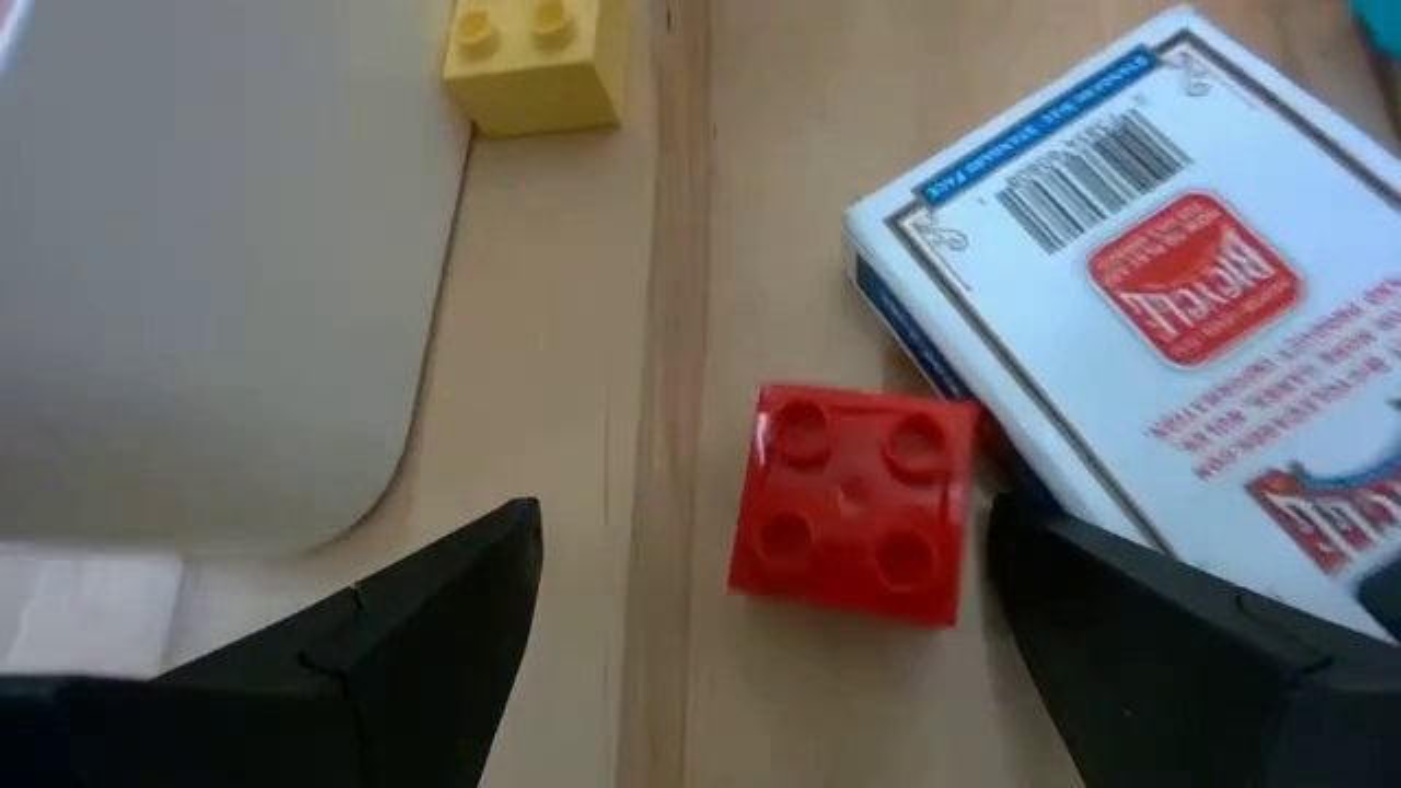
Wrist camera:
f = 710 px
**Judging from the image, how far is the white tub at x=198, y=241 from the yellow block at x=537, y=51? Tell me briefly.**
approx 2.9 inches

**Judging from the image, how far is the little card box at x=1139, y=285 from the small red block at x=852, y=504? Tell me briefly.**
approx 2.1 inches

**Could you estimate how far the white tub at x=198, y=241 is from the camera? Tell me briefly.**
3.7 inches, roughly.

**Estimate how far from the lens the little card box at x=1139, y=285 is. Tell me briefly.**
4.0 inches, roughly.

**Figure out whether the yellow block at x=537, y=51 or the small red block at x=852, y=504 is nearer the camera. Answer in a sentence.**
The small red block is nearer.

**Not the length, the width: how wide is the small red block at x=852, y=504? Tell me briefly.**
Approximately 1.2 inches.

